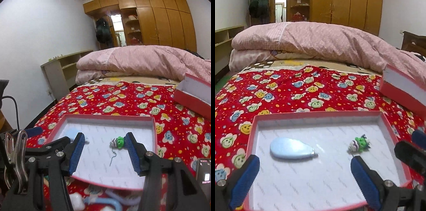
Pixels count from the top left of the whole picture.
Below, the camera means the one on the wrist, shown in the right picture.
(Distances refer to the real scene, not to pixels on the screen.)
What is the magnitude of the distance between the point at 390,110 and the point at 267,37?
25.75 inches

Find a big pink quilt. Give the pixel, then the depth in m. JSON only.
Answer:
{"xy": [320, 40], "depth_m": 0.642}

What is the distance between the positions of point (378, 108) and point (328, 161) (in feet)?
0.722

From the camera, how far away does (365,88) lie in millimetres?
447

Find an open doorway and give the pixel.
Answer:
[280,1]

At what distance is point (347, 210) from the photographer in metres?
0.147

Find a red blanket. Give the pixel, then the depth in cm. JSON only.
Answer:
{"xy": [288, 92], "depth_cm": 36.1}

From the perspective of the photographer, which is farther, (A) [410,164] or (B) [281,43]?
(B) [281,43]

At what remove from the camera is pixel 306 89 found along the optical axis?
0.372 meters

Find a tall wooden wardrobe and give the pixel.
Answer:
[346,3]

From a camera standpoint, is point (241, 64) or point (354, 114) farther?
point (241, 64)

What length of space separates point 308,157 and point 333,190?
7.1 centimetres

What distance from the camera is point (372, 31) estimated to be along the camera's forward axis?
247.5 cm

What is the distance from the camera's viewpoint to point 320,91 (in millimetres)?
370

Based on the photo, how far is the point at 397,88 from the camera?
14.90 inches

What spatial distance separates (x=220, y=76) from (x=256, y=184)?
1.987m

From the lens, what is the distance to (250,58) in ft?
1.943

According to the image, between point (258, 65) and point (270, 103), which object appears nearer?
point (270, 103)

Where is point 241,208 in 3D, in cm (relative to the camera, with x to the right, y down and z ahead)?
(-11.8, 15.7, 11.8)

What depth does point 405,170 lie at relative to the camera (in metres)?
0.181

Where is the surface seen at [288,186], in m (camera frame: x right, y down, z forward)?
(-0.048, 0.125, 0.162)
